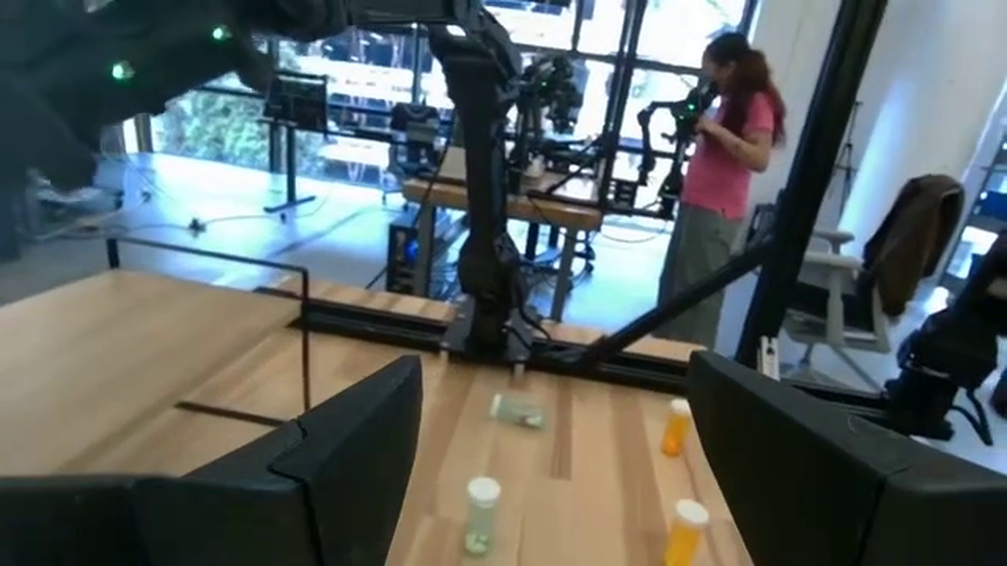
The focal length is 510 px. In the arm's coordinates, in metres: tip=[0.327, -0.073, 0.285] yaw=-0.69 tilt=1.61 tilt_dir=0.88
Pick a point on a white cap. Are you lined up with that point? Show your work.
White cap: pixel (689, 511)
Where the gripper would land if lowered straight down: below the picture
Error right in the picture ≈ 0.177 m
Error up in the picture ≈ 0.241 m
Picture right, in the arm's axes = (cos(yaw), sin(yaw)) = (cos(-0.69), sin(-0.69)) = (0.771, -0.637)
Picture up, in the arm's axes = (-sin(yaw), cos(yaw)) = (0.637, 0.771)
Move = error right × picture right + error up × picture up = 0.177 × (0.771, -0.637) + 0.241 × (0.637, 0.771) = (0.290, 0.073) m
Goal = tip + move = (0.327, -0.073) + (0.290, 0.073) = (0.617, 0.000) m
Distance to move = √(0.290² + 0.073²) = 0.299 m
Lined up (within 0.02 m)? 0.299 ≥ 0.02, so no
